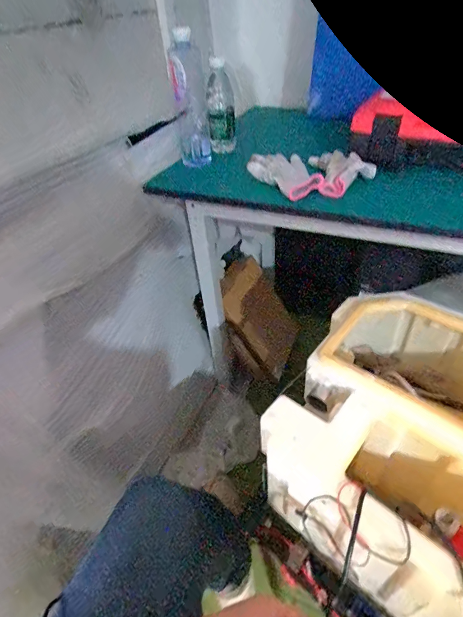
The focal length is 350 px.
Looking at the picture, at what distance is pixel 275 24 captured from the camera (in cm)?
108.3

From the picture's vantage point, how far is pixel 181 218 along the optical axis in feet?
2.712

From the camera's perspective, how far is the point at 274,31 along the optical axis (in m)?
1.095

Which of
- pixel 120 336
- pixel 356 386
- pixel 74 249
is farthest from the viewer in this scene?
pixel 120 336

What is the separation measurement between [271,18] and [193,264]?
31.84 inches

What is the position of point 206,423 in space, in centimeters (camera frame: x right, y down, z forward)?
(-7.1, 31.9, 97.1)

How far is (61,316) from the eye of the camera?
0.577m

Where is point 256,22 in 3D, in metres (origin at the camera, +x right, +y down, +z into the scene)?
(0.074, -0.854, 1.047)

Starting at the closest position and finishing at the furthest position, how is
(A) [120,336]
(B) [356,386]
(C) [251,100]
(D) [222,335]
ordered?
(B) [356,386] → (A) [120,336] → (D) [222,335] → (C) [251,100]

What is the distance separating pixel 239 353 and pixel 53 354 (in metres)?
0.625

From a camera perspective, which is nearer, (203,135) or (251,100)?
(203,135)

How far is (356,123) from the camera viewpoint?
2.179 feet

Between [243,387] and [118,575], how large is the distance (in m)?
0.624

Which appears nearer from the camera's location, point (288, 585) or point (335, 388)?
point (335, 388)

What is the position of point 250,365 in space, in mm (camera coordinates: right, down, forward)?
(62, 184, 1135)

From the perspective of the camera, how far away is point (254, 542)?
82.2 cm

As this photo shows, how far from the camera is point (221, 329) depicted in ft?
3.499

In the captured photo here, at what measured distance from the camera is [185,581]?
26.12 inches

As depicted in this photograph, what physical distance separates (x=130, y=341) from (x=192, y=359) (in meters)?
0.298

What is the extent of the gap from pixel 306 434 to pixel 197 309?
2.137 ft

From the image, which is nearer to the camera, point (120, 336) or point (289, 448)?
point (289, 448)

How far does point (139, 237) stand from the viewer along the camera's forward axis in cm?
74.2

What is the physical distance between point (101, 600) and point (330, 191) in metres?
0.796
